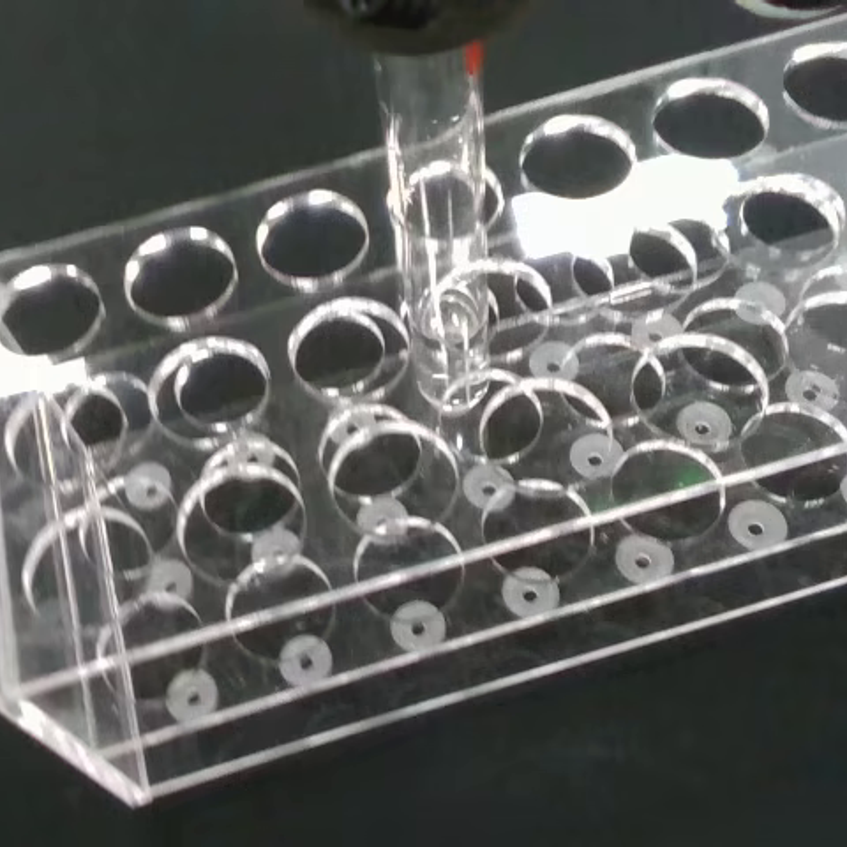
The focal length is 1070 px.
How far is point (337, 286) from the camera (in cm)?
18.3
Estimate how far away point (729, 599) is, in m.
0.217
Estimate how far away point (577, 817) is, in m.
0.202
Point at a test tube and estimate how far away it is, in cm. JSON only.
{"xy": [431, 97], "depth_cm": 15.6}
